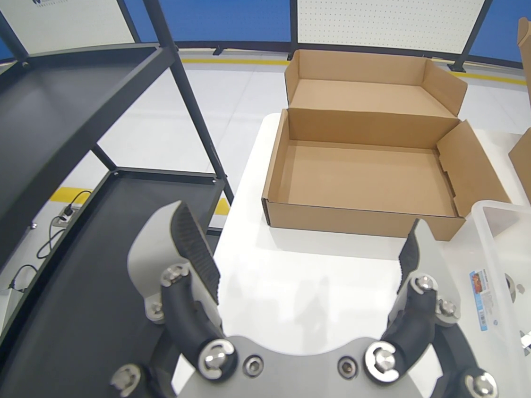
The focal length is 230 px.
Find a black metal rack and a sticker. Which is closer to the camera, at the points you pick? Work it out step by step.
Black metal rack: at (80, 322), depth: about 47.3 cm
Sticker: at (487, 308), depth: about 21.3 cm
Comparison: 21.3 < 47.3
Closer to the camera: sticker
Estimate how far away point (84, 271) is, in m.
0.544
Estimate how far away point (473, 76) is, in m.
1.776
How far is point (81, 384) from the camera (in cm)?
38.8
